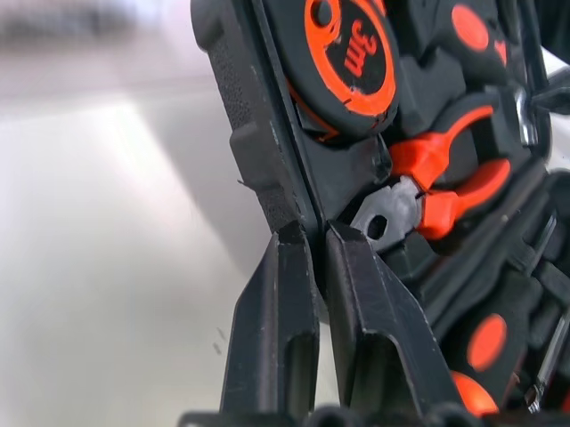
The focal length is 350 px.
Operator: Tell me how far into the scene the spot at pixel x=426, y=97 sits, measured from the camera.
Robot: Approximately 14.3 cm
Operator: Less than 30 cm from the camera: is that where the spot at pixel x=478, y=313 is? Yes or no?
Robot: Yes
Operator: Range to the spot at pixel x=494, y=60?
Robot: Approximately 16.9 cm
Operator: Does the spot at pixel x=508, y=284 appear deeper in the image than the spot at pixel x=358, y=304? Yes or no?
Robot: Yes
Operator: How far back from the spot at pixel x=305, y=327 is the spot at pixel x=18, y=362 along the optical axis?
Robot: Approximately 5.1 cm
